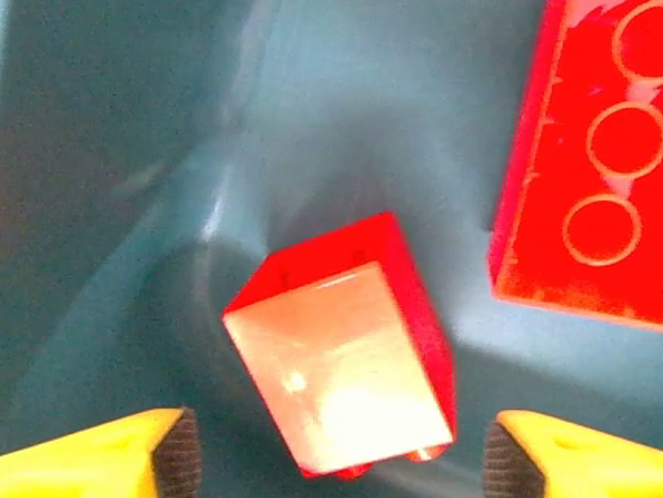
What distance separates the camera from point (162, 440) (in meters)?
0.080

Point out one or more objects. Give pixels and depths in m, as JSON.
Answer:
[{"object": "teal container", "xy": [94, 74], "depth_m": 0.086}]

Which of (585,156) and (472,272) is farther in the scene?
(472,272)

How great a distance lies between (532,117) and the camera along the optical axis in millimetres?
106

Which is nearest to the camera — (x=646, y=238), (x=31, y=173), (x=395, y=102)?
(x=31, y=173)

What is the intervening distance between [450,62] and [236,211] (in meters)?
0.057

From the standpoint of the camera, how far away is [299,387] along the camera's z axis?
0.114m

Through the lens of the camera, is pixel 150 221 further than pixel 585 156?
Yes

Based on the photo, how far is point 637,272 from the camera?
0.107 m

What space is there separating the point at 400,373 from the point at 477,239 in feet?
0.125

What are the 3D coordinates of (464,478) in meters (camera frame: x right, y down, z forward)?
(0.033, 0.057, 0.153)

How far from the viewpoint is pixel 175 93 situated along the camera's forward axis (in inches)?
4.38

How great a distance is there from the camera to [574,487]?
6.8 cm

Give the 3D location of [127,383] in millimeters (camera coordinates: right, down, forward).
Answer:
(-43, 28, 129)

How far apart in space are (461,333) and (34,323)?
0.089 metres

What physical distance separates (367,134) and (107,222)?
2.18 inches

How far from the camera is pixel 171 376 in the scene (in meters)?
0.143

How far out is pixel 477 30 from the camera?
117mm
